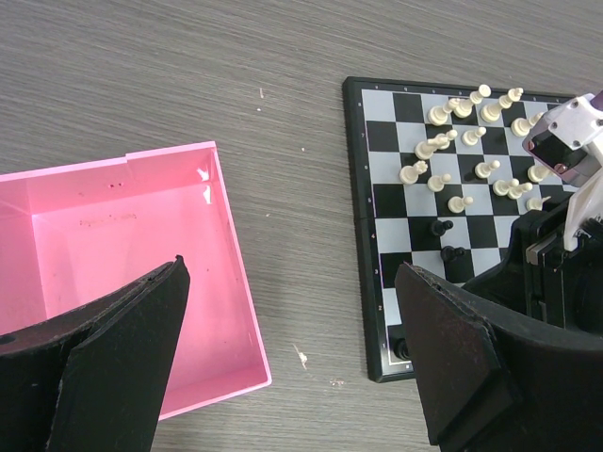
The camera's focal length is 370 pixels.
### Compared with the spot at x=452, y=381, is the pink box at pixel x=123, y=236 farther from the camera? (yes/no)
Yes.

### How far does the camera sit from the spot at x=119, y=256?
~11.6 inches.

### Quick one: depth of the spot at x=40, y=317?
~10.5 inches.

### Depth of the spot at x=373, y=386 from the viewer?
~12.7 inches.

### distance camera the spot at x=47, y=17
~12.6 inches.

